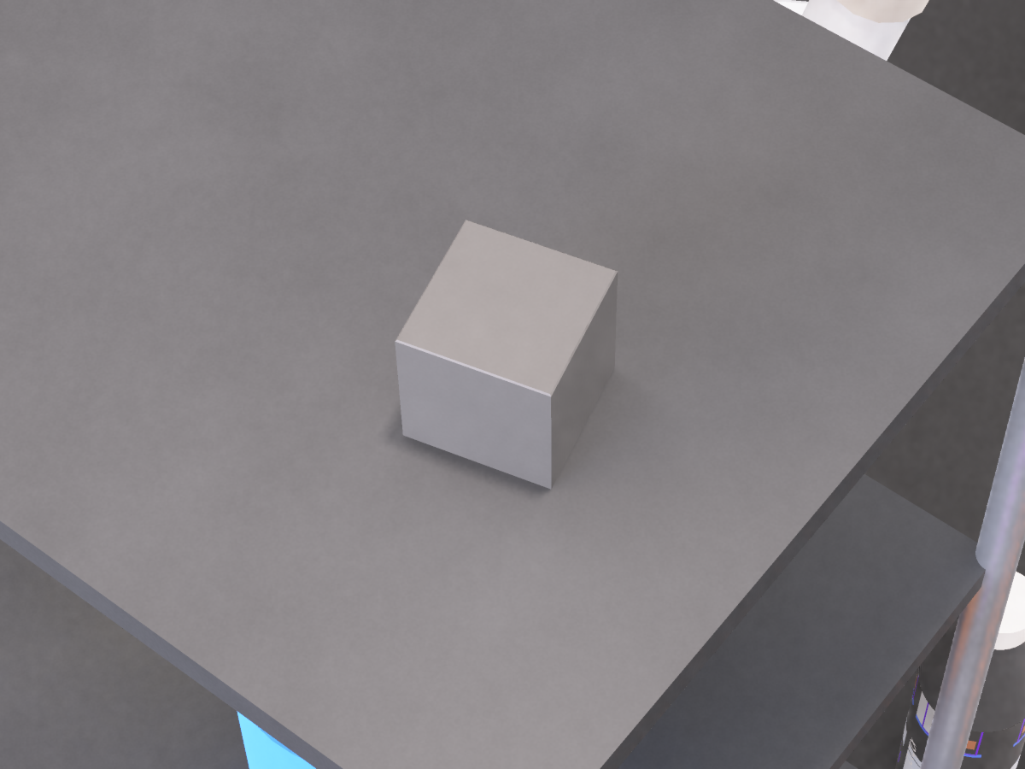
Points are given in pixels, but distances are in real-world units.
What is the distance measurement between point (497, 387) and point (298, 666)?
0.243 ft

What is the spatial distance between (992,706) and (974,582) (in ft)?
0.906

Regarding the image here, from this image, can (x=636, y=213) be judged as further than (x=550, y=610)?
Yes

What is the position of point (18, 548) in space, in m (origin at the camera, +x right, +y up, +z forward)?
(-0.112, -0.037, 0.583)

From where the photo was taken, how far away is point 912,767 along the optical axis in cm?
110.3

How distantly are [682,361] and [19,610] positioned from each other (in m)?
0.264

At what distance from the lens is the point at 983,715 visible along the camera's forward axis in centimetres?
103.7

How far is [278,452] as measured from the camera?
0.587 meters

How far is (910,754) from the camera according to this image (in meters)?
1.100

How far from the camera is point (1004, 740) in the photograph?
105.7 centimetres

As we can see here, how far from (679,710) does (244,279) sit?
0.211 m

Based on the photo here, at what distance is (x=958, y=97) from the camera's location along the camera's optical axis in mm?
1371

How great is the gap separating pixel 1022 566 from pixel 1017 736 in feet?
0.509

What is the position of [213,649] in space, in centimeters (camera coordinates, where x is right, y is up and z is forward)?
(-6.5, -5.8, 55.7)

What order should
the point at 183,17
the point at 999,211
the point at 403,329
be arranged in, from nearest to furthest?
the point at 403,329, the point at 999,211, the point at 183,17

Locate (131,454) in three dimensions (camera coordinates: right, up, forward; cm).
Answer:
(-8.7, -1.6, 58.7)

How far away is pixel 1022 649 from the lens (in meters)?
1.022

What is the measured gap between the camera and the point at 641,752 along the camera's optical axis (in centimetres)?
74.0

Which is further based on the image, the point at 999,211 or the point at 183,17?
the point at 183,17

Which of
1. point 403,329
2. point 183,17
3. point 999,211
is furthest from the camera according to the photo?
point 183,17

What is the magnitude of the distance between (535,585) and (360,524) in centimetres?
4.2

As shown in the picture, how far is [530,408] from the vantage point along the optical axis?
557 mm
